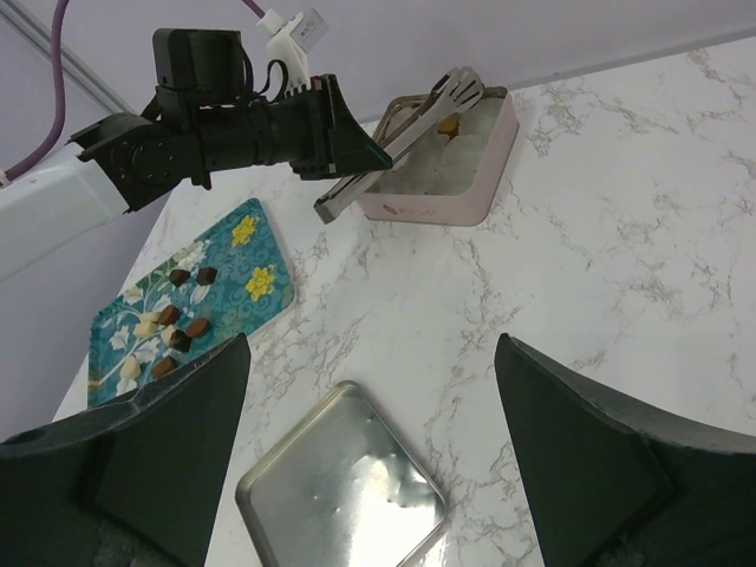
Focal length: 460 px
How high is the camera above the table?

The lens's height over the table is 44.0 centimetres.

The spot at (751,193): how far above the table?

The spot at (751,193) is 0.0 centimetres above the table.

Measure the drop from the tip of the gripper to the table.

The fingertips are 31.9 centimetres off the table.

